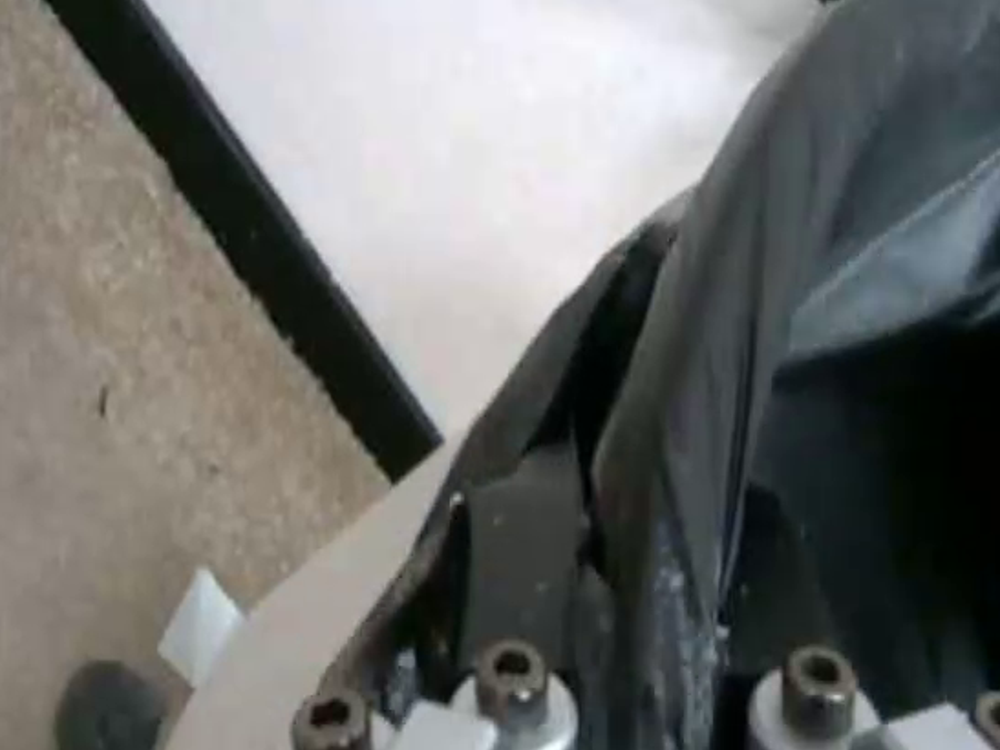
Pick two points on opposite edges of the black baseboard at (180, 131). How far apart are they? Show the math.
Real size ≈ 4.6 cm
Opposite edges: (155, 149), (215, 107)
Size in pixels = √((215 − 155)² + (149 − 107)²) = 73 px
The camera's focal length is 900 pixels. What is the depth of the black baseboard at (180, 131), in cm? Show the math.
Distance = focal length × real size / size in pixels = 900 × 4.6 / 73 = 56.7 cm
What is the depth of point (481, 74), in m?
0.536
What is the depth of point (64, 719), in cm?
43.7
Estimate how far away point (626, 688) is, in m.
0.101
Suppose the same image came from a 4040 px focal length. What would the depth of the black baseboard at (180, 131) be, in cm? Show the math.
Distance = focal length × real size / size in pixels = 4040 × 4.6 / 73 = 254.6 cm
